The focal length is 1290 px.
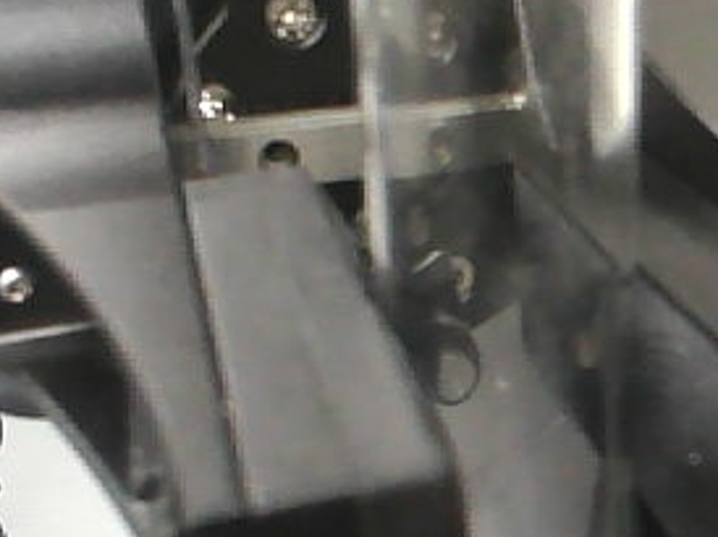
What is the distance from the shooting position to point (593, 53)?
9.0 cm

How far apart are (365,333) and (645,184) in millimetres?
30

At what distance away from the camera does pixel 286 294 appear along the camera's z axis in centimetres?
8.3

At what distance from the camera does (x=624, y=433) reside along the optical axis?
0.298 ft

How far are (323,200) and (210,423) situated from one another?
0.03 meters

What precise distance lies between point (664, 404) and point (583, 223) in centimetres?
1.6

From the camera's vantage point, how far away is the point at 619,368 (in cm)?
8.9

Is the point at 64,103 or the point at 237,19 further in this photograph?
the point at 237,19

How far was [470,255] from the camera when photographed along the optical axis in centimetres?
10.4

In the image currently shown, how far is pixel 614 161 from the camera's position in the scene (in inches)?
3.64

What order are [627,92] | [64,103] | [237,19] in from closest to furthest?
1. [627,92]
2. [64,103]
3. [237,19]

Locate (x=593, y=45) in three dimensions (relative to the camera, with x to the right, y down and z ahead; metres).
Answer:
(0.017, -0.016, 0.090)

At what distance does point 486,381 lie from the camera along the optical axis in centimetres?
10.6

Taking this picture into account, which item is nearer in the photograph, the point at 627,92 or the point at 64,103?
the point at 627,92

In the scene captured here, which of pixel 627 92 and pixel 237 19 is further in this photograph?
pixel 237 19

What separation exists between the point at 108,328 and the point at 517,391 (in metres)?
0.03

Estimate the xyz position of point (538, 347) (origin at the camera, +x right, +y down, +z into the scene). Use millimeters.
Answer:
(14, 6, 102)

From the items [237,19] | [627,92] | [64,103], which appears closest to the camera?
[627,92]

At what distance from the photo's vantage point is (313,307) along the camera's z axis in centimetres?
8.1

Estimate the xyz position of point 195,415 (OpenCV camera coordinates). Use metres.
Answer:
(-0.009, 0.008, 0.076)

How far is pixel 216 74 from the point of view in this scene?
146mm
